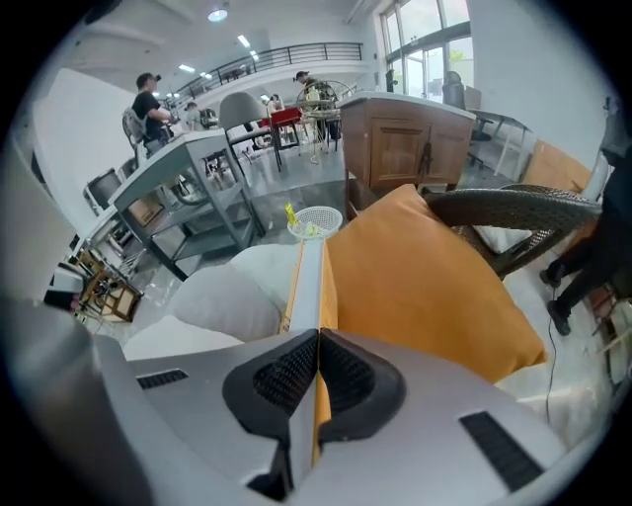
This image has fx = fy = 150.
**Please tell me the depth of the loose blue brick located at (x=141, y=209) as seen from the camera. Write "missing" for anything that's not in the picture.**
missing

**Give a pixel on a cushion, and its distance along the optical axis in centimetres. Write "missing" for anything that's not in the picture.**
(x=425, y=287), 23.4 cm

